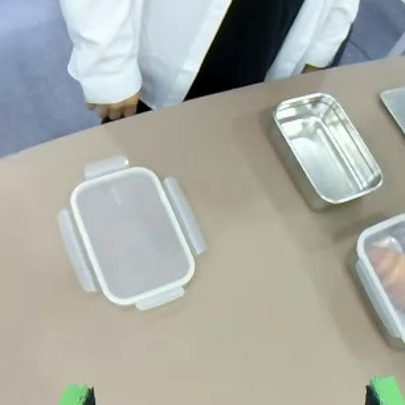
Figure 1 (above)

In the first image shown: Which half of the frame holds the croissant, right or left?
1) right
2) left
1
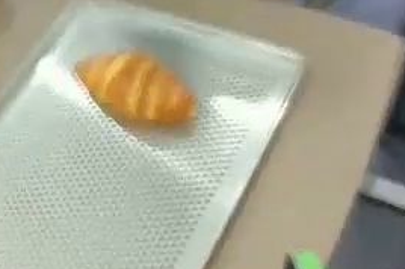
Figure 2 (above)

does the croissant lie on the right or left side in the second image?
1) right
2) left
2
